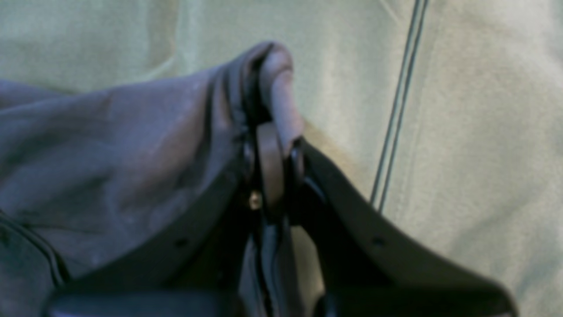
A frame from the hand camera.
closest to lens, the point at (423, 118) or the point at (176, 127): point at (176, 127)
the point at (520, 173) depth value (m): 0.139
the point at (38, 46) distance from viewpoint (m): 0.135
estimated depth of the point at (18, 289) (m): 0.122
